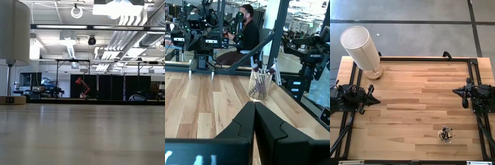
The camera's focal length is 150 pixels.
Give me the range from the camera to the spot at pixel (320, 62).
~83.8 cm
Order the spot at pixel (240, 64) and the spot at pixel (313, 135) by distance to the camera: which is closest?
the spot at pixel (313, 135)
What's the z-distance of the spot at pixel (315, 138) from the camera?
~38.8 cm
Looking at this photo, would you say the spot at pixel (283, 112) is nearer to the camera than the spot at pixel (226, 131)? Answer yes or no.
no
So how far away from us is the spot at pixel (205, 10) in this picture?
~56.4 cm
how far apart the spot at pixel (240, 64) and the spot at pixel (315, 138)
~48.1 cm
